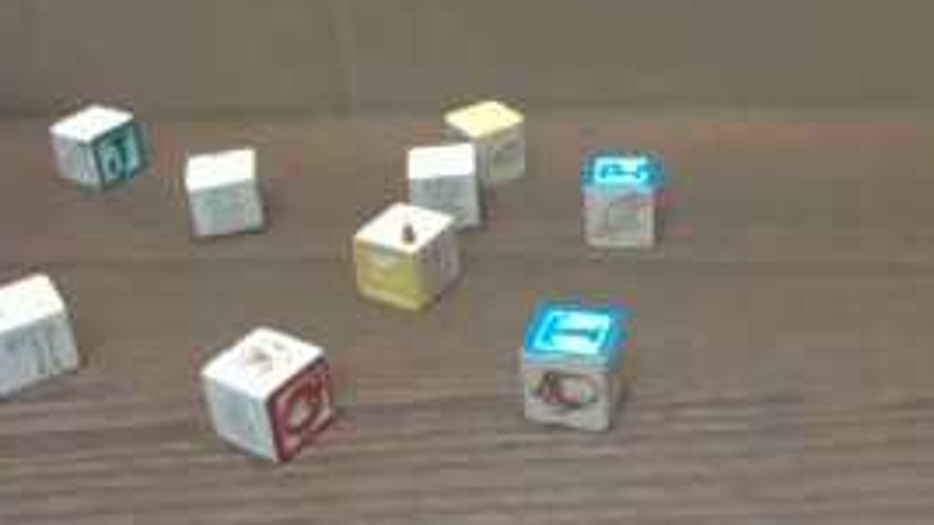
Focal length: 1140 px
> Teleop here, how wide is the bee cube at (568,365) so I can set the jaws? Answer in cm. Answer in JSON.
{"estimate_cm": 3.3}
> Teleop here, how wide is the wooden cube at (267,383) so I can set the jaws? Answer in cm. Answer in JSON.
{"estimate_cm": 4.6}
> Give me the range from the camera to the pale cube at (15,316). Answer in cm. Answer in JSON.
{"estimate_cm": 42.4}
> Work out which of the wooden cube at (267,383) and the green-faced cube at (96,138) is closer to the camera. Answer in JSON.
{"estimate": "wooden cube"}
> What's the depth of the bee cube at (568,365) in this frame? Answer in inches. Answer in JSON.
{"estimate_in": 15.1}
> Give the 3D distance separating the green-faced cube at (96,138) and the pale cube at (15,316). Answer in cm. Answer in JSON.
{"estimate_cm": 16.1}
